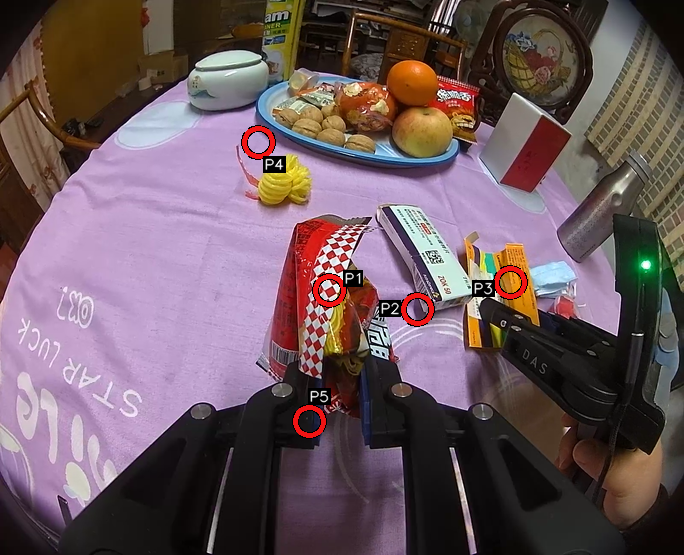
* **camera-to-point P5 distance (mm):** 67
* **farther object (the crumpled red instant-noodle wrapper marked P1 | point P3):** point P3
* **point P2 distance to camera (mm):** 200
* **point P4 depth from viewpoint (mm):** 284
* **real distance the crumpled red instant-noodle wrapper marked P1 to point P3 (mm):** 192
